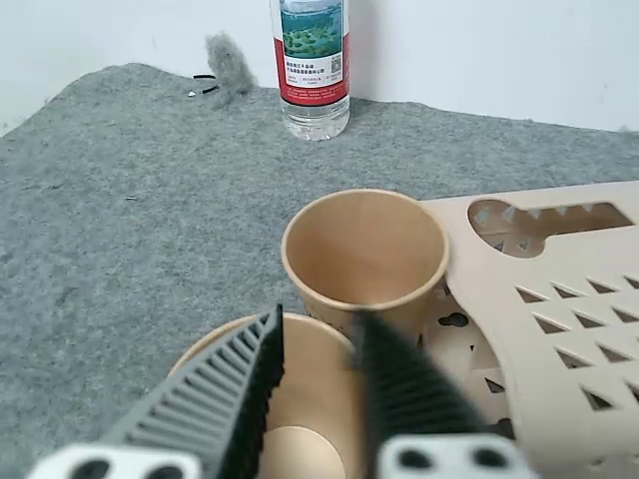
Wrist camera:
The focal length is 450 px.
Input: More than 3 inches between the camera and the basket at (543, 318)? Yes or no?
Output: yes
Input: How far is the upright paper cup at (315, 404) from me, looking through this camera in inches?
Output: 7.2 inches
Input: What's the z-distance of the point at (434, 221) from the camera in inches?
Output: 7.5 inches
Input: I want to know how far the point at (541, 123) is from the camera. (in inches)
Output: 15.3 inches
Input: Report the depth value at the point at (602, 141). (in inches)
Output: 14.4 inches
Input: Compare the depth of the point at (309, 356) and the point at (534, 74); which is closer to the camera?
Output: the point at (309, 356)
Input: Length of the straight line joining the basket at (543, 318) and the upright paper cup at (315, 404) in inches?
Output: 3.6 inches
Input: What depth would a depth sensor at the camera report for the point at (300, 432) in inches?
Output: 7.6 inches
